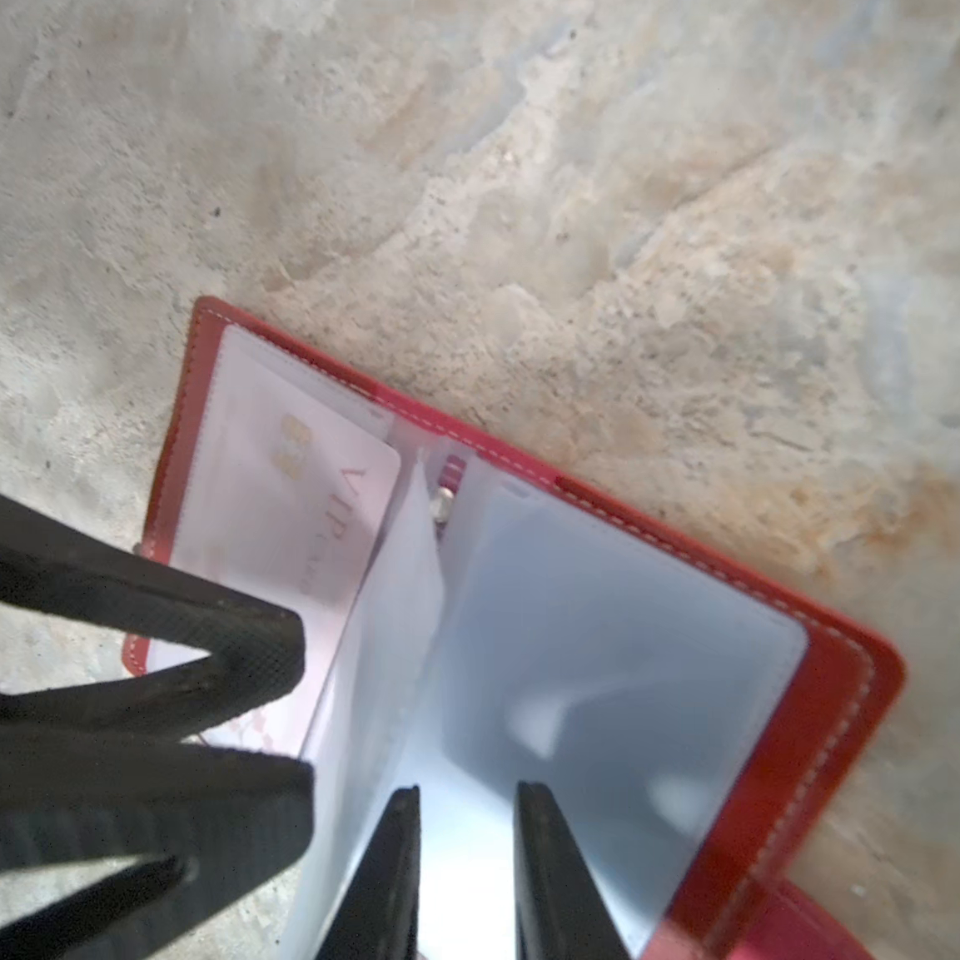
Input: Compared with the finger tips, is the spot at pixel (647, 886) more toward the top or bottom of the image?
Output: bottom
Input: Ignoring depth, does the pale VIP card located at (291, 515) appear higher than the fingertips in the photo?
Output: yes
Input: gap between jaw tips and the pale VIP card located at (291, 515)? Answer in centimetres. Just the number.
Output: 7.8
